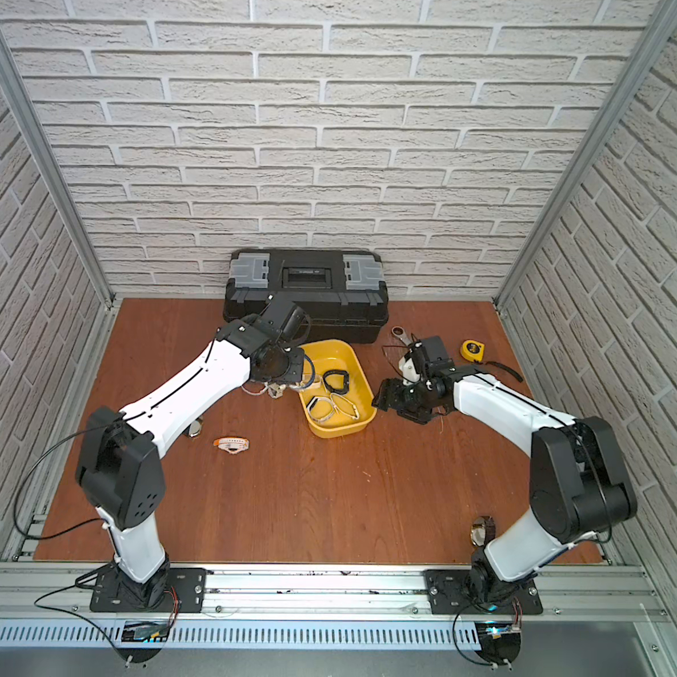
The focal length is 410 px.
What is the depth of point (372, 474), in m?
0.905
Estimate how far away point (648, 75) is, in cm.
77.3
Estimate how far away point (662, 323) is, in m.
0.735
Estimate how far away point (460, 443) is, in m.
0.950
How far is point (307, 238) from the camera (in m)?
1.121
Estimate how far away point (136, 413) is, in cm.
48.5
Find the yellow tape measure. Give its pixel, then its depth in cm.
(474, 351), 108.5 cm
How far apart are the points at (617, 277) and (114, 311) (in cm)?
124.1
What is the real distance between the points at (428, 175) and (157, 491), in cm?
89.5
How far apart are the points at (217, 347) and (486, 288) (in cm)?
98.6
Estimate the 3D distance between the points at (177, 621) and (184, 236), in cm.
86.5
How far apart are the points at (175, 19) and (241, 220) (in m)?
0.434
